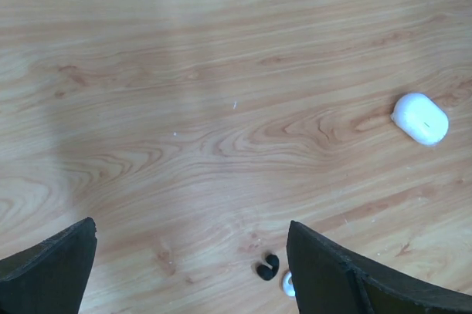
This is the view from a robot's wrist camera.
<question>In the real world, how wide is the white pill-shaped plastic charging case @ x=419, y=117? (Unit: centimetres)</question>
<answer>Probably around 3.9 centimetres.</answer>
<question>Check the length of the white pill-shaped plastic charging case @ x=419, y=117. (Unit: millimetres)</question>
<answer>It's about 65 millimetres long.</answer>
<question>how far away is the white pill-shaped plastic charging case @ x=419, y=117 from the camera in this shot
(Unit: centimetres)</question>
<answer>Estimated at 34.8 centimetres.</answer>
